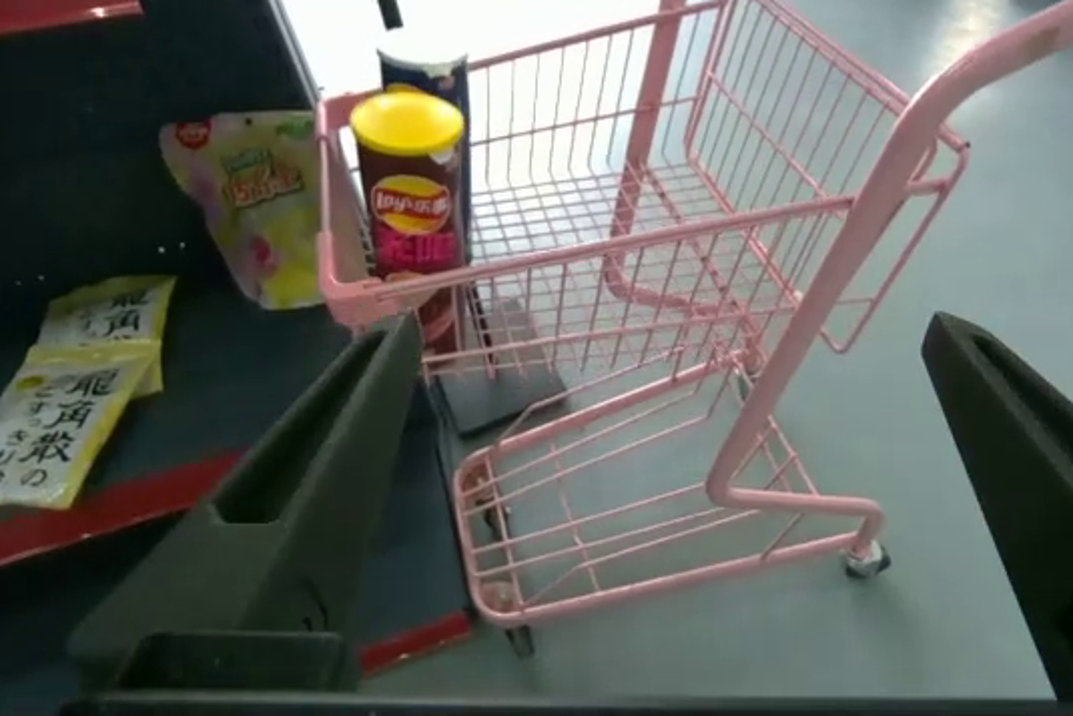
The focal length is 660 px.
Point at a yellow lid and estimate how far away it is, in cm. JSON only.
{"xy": [406, 123], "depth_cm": 40.4}
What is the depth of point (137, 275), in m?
0.761
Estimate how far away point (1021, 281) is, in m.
1.459
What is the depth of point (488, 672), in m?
0.952
